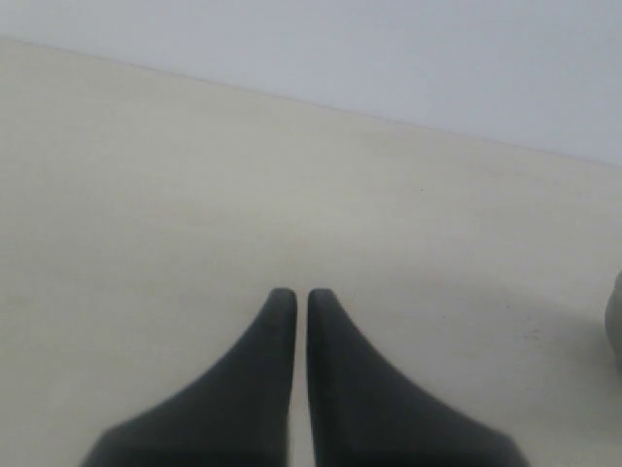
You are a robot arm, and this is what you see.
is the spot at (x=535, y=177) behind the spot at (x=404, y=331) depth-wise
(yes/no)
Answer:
Yes.
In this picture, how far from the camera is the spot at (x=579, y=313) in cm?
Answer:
About 42.3 cm.
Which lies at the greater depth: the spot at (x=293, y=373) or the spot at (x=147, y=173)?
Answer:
The spot at (x=147, y=173).
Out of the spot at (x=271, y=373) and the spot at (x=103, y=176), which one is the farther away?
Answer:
The spot at (x=103, y=176).
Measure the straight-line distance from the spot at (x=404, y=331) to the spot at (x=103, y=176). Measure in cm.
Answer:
About 30.8 cm.
